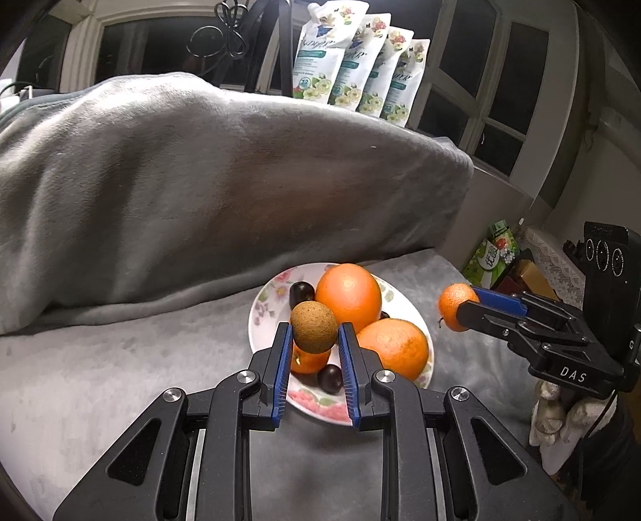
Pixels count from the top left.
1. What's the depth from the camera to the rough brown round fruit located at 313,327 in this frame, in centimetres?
11.6 centimetres or so.
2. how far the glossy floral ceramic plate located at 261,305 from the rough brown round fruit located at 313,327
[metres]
Roughly 0.112 metres in a straight line.
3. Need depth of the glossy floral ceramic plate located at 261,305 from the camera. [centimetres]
It's roughly 21.7 centimetres from the lens.
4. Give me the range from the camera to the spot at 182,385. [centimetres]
Approximately 16.3 centimetres.
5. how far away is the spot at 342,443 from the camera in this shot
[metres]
About 0.159 metres from the camera.
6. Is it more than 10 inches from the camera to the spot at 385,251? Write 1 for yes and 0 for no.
1
